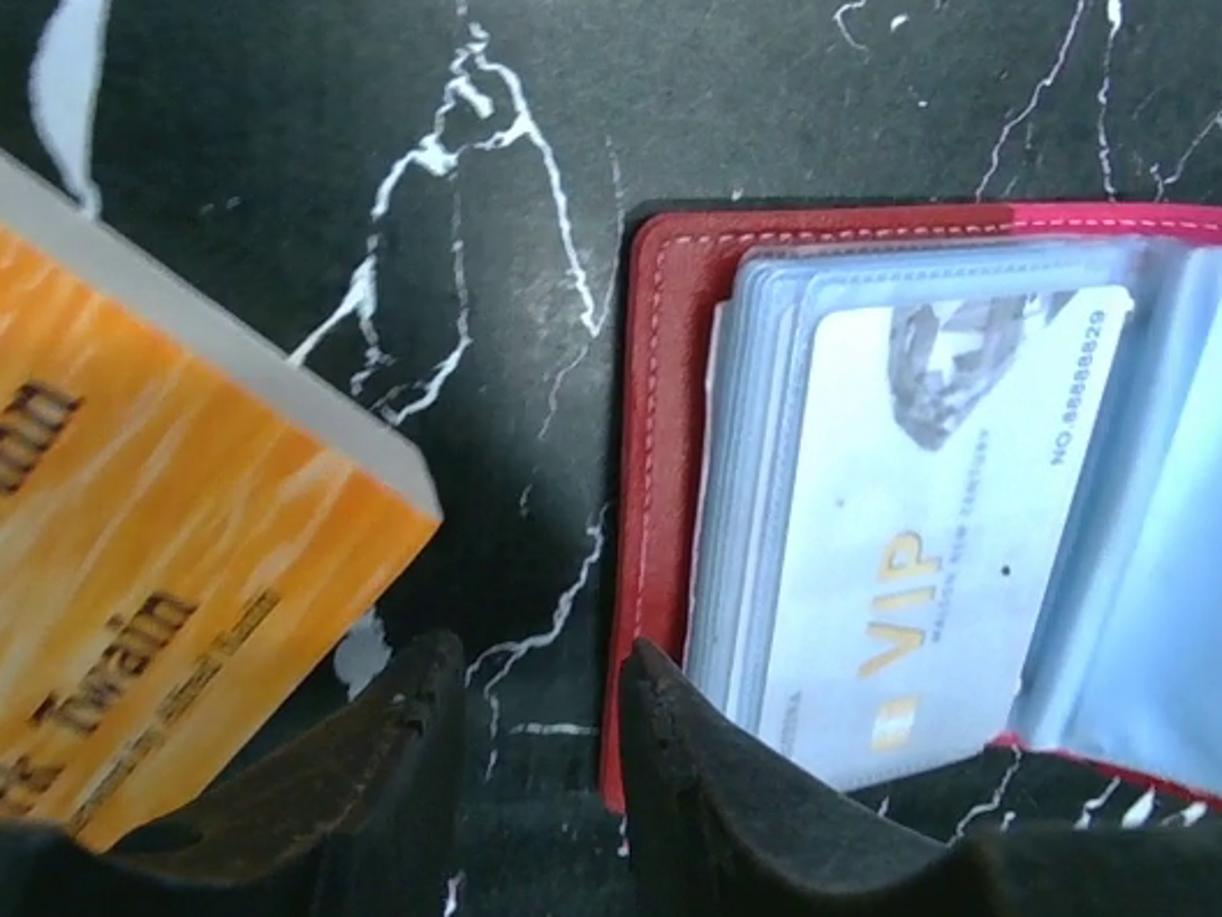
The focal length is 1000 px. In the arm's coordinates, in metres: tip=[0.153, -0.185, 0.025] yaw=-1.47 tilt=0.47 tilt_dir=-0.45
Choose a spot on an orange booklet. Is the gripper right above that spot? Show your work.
Orange booklet: pixel (1, 526)
Where the gripper would land: (518, 610)
Offset right in the image: about -0.064 m
Offset up in the image: about 0.034 m
Image right, in the arm's axes = (cos(yaw), sin(yaw)) = (cos(-1.47), sin(-1.47)) = (0.101, -0.995)
Image up, in the arm's axes = (-sin(yaw), cos(yaw)) = (0.995, 0.101)
Move = offset right * image right + offset up * image up = -0.064 * (0.101, -0.995) + 0.034 * (0.995, 0.101) = (0.027, 0.067) m
New position = tip + move = (0.153, -0.185) + (0.027, 0.067) = (0.180, -0.118) m
Length of the move = sqrt(0.027^2 + 0.067^2) = 0.072 m
Lined up (within 0.02 m)? 0.072 >= 0.02, so no
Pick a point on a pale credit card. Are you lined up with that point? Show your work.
Pale credit card: pixel (954, 383)
Where the gripper would land: (518, 610)
Offset right in the image: about 0.060 m
Offset up in the image: about 0.038 m
Image right, in the arm's axes = (cos(yaw), sin(yaw)) = (cos(-1.47), sin(-1.47)) = (0.101, -0.995)
Image up, in the arm's axes = (-sin(yaw), cos(yaw)) = (0.995, 0.101)
Move = offset right * image right + offset up * image up = 0.060 * (0.101, -0.995) + 0.038 * (0.995, 0.101) = (0.044, -0.056) m
New position = tip + move = (0.153, -0.185) + (0.044, -0.056) = (0.197, -0.241) m
Length of the move = sqrt(0.044^2 + (-0.056)^2) = 0.071 m
Lined up (within 0.02 m)? 0.071 >= 0.02, so no
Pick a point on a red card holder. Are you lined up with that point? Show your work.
Red card holder: pixel (688, 248)
Where the gripper would land: (518, 610)
Offset right in the image: about 0.023 m
Offset up in the image: about 0.057 m
Image right, in the arm's axes = (cos(yaw), sin(yaw)) = (cos(-1.47), sin(-1.47)) = (0.101, -0.995)
Image up, in the arm's axes = (-sin(yaw), cos(yaw)) = (0.995, 0.101)
Move = offset right * image right + offset up * image up = 0.023 * (0.101, -0.995) + 0.057 * (0.995, 0.101) = (0.059, -0.017) m
New position = tip + move = (0.153, -0.185) + (0.059, -0.017) = (0.212, -0.202) m
Length of the move = sqrt(0.059^2 + (-0.017)^2) = 0.061 m
Lined up (within 0.02 m)? 0.061 >= 0.02, so no
